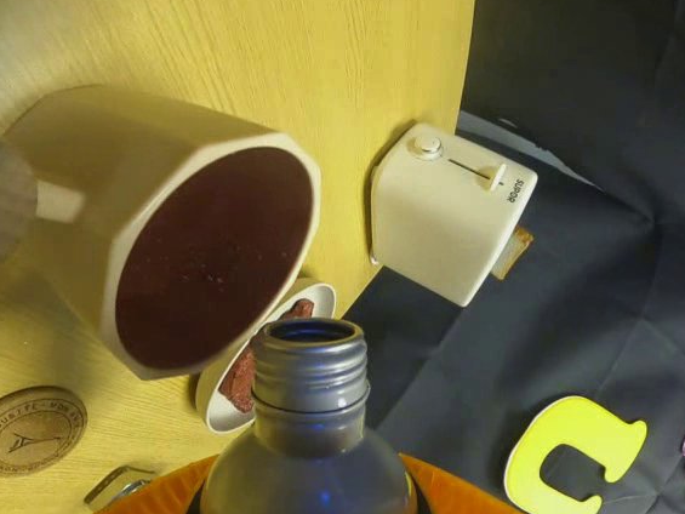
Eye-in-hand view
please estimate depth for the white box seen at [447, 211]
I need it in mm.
I'd say 387 mm.

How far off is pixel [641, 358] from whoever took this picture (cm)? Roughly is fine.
67 cm or so.

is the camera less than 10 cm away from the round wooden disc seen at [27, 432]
No.

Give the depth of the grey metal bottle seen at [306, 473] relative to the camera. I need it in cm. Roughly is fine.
I'd estimate 8 cm.

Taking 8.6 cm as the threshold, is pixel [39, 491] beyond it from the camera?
Yes.

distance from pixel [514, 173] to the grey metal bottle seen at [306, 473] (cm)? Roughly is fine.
Around 39 cm.

